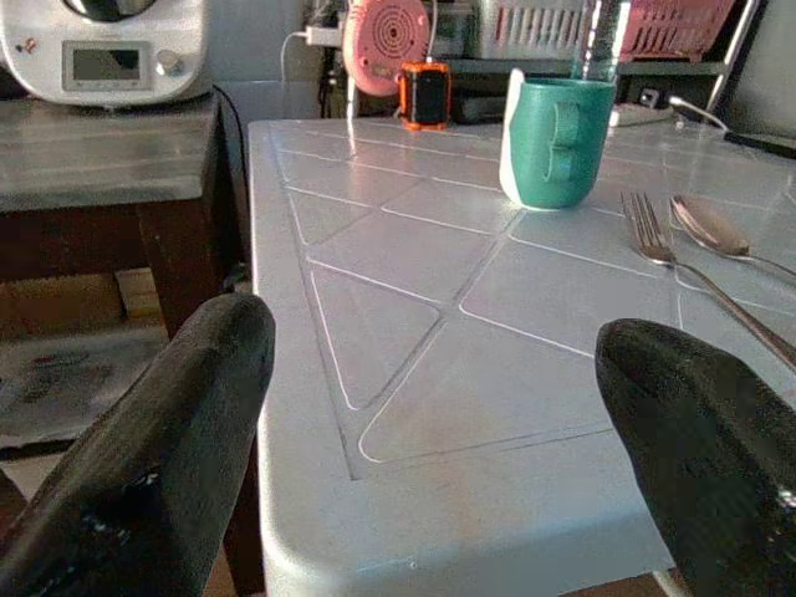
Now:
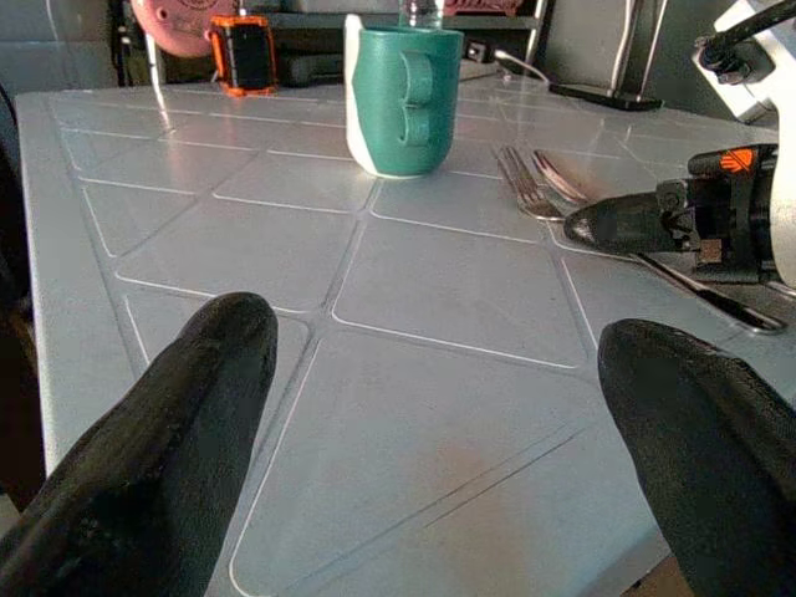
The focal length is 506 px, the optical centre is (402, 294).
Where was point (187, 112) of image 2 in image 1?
[370, 141]
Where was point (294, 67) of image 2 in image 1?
[466, 107]
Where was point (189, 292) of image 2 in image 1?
[356, 276]
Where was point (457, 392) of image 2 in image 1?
[545, 375]
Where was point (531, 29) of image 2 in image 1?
[718, 75]
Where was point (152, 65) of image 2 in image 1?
[349, 101]
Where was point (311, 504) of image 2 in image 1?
[417, 421]
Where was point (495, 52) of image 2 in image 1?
[670, 99]
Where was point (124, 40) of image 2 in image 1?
[331, 81]
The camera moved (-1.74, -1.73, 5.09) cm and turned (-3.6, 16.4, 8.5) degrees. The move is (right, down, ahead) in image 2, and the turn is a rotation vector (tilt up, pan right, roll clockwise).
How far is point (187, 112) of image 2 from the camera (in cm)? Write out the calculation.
In image 1: (370, 141)
Lens distortion: small
Without the rotation = (370, 141) rotated by (3.6, -16.4, -8.5) degrees = (188, 112)
Parallax in x = 188 - 187 = 1 px, too small to triangulate
Estimated depth ~ 52.6 cm
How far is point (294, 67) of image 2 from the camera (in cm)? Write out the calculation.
In image 1: (466, 107)
Lens distortion: small
Without the rotation = (466, 107) rotated by (3.6, -16.4, -8.5) degrees = (288, 70)
Parallax in x = 288 - 294 = -6 px, too small to triangulate
Estimated depth ~ 64.7 cm
